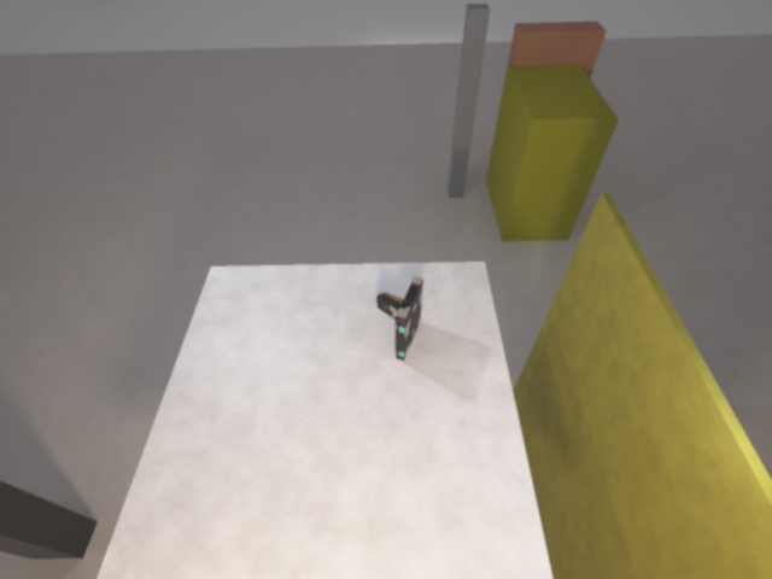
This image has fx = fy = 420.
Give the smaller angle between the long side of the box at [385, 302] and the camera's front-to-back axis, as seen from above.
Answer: 48°
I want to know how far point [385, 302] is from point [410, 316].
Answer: 15.4 cm
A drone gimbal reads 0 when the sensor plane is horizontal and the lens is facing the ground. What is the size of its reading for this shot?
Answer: 40°
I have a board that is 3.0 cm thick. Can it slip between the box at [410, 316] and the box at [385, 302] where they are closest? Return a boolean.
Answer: false
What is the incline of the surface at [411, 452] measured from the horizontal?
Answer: 0°
